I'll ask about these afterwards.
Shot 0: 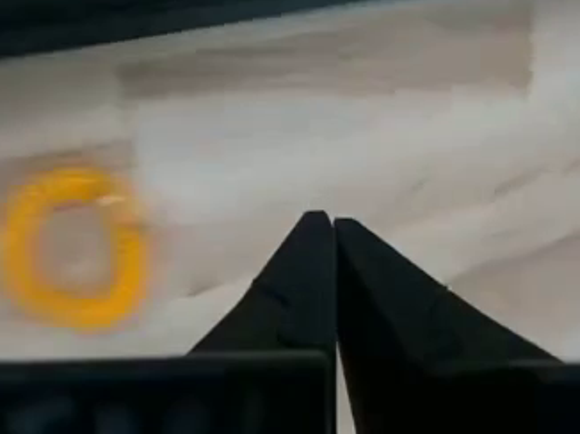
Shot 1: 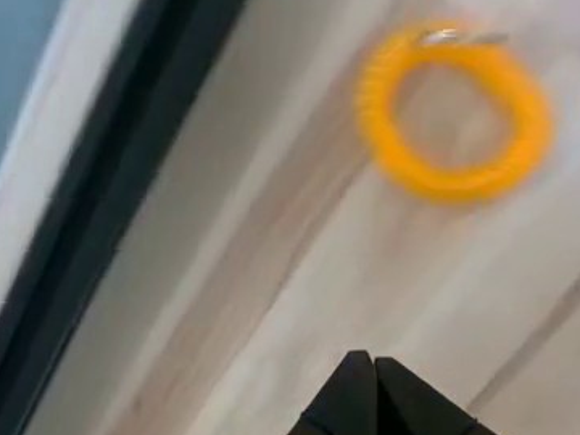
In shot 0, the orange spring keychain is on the left.
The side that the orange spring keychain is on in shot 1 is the right.
